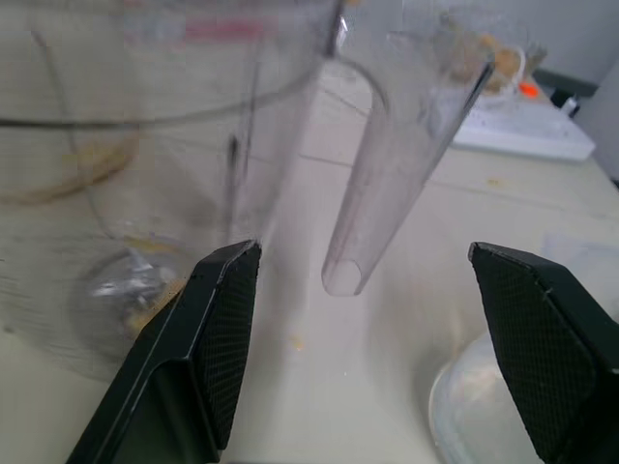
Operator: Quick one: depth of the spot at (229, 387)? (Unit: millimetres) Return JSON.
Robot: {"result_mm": 71}
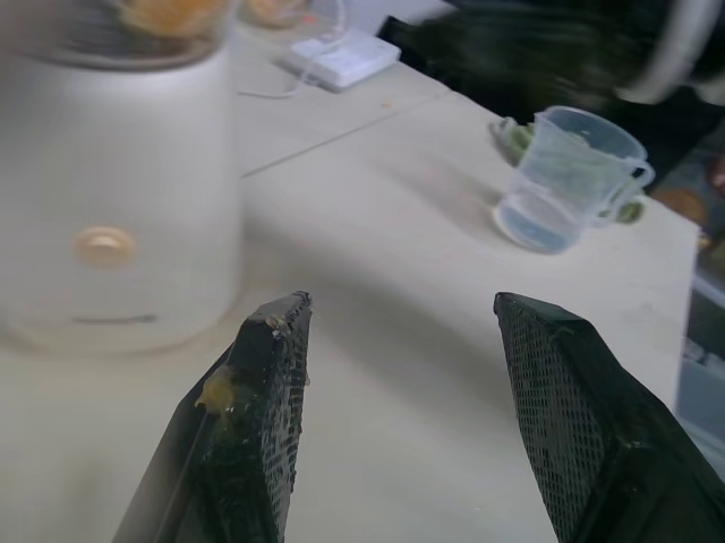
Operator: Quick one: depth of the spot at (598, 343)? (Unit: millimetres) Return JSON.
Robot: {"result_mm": 72}
